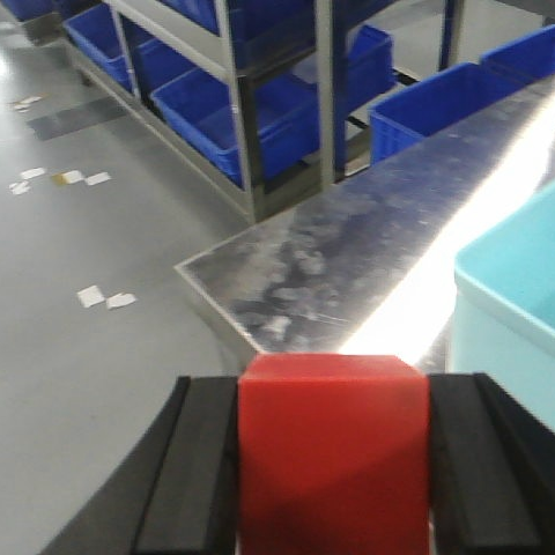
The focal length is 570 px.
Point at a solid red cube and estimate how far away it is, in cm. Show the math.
Pixel: (335, 428)
Edges: (239, 454), (427, 454)
Span in pixels = 427 - 239 = 188 px
Actual span ≈ 3.3 cm
Distance = focal length * actual span / span in pixels = 570 * 3.3 / 188 = 10.0 cm
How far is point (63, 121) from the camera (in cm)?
205.0
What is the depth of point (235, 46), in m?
1.176
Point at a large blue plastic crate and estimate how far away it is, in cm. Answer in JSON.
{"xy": [415, 112], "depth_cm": 115.6}
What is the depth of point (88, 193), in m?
1.744
